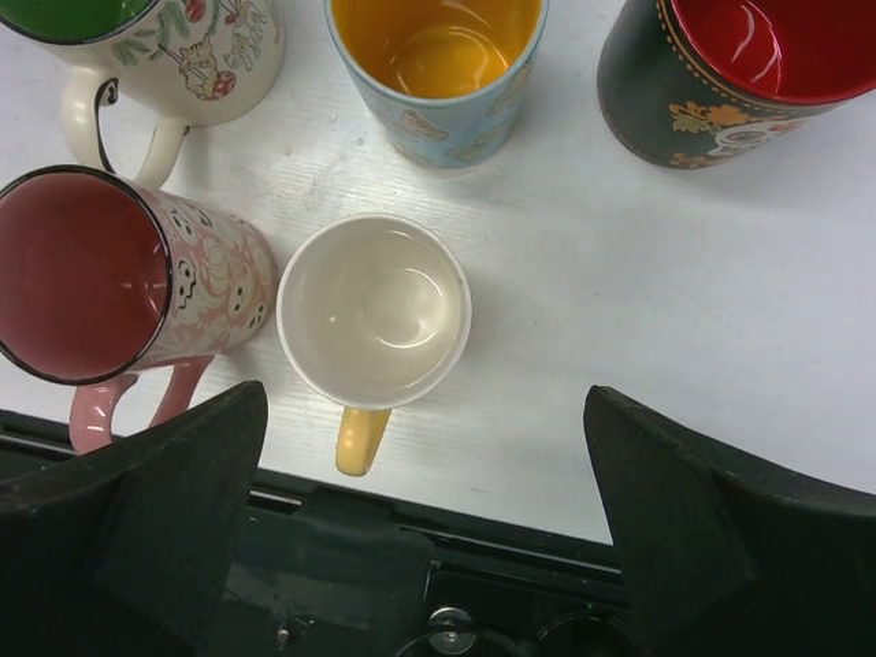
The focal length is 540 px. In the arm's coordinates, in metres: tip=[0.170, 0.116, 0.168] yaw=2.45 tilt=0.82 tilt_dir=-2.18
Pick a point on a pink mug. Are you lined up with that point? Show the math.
Pink mug: at (126, 279)
Going straight down, the gripper lands at: (441, 363)
Gap right in the image ≈ -0.174 m
Gap up in the image ≈ 0.036 m
Image right, in the arm's axes = (cos(yaw), sin(yaw)) = (cos(2.45), sin(2.45)) = (-0.770, 0.638)
Image up, in the arm's axes = (-sin(yaw), cos(yaw)) = (-0.638, -0.770)
Move = gap right × image right + gap up × image up = -0.174 × (-0.770, 0.638) + 0.036 × (-0.638, -0.770) = (0.111, -0.139) m
Target = tip + move = (0.170, 0.116) + (0.111, -0.139) = (0.281, -0.023) m
Distance to move = √(0.111² + (-0.139)²) = 0.178 m
Lined up (within 0.02 m)? 0.178 ≥ 0.02, so no
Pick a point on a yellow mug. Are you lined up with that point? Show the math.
Yellow mug: at (375, 294)
Going straight down, the gripper lands at: (441, 363)
Gap right in the image ≈ -0.046 m
Gap up in the image ≈ 0.028 m
Image right, in the arm's axes = (cos(yaw), sin(yaw)) = (cos(2.45), sin(2.45)) = (-0.770, 0.638)
Image up, in the arm's axes = (-sin(yaw), cos(yaw)) = (-0.638, -0.770)
Move = gap right × image right + gap up × image up = -0.046 × (-0.770, 0.638) + 0.028 × (-0.638, -0.770) = (0.018, -0.051) m
Target = tip + move = (0.170, 0.116) + (0.018, -0.051) = (0.188, 0.065) m
Distance to move = √(0.018² + (-0.051)²) = 0.054 m
Lined up (within 0.02 m)? 0.054 ≥ 0.02, so no
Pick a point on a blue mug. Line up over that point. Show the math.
Blue mug: at (440, 69)
Going straight down, the gripper lands at: (441, 363)
Gap right in the image ≈ -0.007 m
Gap up in the image ≈ 0.155 m
Image right, in the arm's axes = (cos(yaw), sin(yaw)) = (cos(2.45), sin(2.45)) = (-0.770, 0.638)
Image up, in the arm's axes = (-sin(yaw), cos(yaw)) = (-0.638, -0.770)
Move = gap right × image right + gap up × image up = -0.007 × (-0.770, 0.638) + 0.155 × (-0.638, -0.770) = (-0.093, -0.124) m
Target = tip + move = (0.170, 0.116) + (-0.093, -0.124) = (0.077, -0.008) m
Distance to move = √((-0.093)² + (-0.124)²) = 0.155 m
Lined up before moving (within 0.02 m)? 0.155 ≥ 0.02, so no
